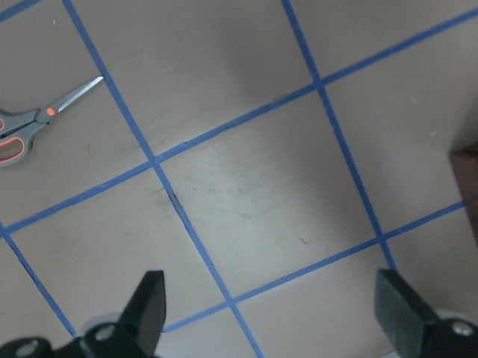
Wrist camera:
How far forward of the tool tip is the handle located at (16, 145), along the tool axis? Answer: Around 28.7 cm to go.
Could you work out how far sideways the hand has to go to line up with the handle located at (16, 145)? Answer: That's 29.9 cm left.
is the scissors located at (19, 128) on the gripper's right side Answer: No
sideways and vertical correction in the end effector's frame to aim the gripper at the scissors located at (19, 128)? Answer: Shift 29.4 cm left and 9.3 cm up.
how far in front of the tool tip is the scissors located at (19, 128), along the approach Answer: 28.7 cm or so.
